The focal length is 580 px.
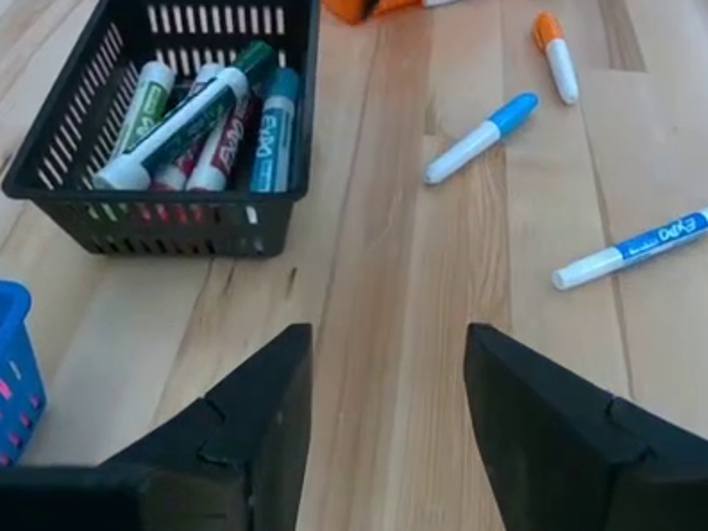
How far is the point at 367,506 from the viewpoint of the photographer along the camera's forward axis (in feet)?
0.637

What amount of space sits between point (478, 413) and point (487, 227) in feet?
0.594

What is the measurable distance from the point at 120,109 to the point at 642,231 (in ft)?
0.859

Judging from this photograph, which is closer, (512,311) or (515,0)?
(512,311)

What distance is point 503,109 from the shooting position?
30.5 centimetres

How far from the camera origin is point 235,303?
24.2 centimetres

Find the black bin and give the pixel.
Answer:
[179, 122]

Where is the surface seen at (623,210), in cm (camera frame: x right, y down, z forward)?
(12.8, -2.6, 27.8)

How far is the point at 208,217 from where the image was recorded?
0.711 feet

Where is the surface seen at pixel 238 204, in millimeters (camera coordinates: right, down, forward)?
(-42, -22, 209)

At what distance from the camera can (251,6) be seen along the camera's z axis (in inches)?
11.67

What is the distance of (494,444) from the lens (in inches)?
3.62

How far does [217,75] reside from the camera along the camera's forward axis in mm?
280

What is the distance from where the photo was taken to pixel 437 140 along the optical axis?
0.307 metres

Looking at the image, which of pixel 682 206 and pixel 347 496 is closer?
pixel 347 496

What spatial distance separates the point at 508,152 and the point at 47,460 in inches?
9.78

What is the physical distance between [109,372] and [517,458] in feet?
0.596

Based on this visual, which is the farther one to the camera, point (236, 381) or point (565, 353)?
point (565, 353)
